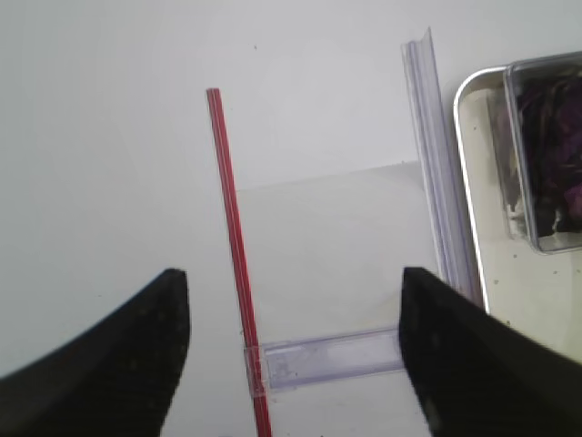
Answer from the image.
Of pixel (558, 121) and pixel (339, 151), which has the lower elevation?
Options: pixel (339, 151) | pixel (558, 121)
pixel (339, 151)

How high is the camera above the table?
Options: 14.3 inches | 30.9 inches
14.3 inches

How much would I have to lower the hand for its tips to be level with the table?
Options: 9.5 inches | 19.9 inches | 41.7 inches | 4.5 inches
9.5 inches

